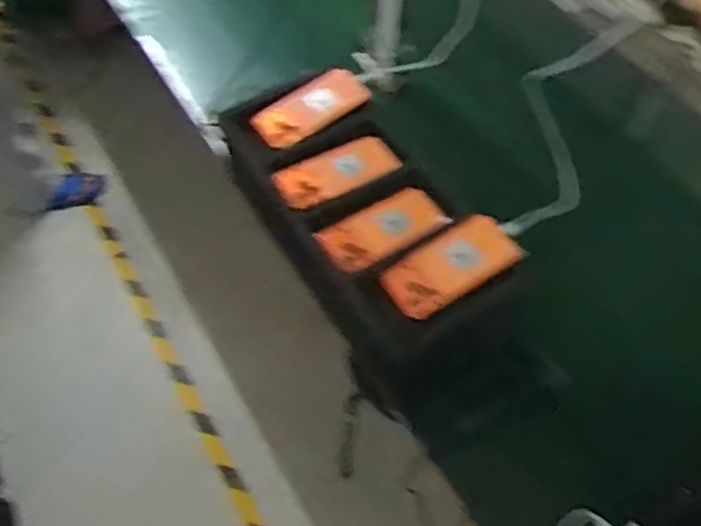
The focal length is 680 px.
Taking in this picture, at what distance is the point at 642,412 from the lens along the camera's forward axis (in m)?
0.914

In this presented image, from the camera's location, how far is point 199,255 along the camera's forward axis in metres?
2.103

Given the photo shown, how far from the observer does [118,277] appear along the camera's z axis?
1.950 metres

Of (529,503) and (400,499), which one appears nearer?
(529,503)

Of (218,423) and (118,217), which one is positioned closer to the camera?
(218,423)

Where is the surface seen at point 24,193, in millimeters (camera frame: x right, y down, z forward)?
(-1027, -220, 2131)

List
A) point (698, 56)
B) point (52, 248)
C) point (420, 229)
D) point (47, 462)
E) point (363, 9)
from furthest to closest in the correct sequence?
point (52, 248)
point (47, 462)
point (363, 9)
point (420, 229)
point (698, 56)

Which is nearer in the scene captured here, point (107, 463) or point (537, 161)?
point (537, 161)

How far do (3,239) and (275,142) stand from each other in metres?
1.509

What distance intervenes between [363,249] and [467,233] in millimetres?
138

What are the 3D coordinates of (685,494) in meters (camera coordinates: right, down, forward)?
(0.425, 0.295, 0.859)

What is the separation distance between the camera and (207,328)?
6.062 ft

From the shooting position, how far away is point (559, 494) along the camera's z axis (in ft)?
2.980

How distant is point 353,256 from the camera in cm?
88.8

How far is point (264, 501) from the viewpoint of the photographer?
1.560m

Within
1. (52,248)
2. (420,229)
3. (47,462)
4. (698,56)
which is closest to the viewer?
(698,56)

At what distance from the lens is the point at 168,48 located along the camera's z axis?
5.145ft

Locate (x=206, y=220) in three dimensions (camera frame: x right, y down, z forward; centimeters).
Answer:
(-46.6, -13.9, 219.2)

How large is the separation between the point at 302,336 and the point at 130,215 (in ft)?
2.331

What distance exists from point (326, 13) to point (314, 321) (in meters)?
0.734

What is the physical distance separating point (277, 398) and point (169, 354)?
36.0cm

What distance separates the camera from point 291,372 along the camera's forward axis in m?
1.678

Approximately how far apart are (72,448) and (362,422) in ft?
2.441
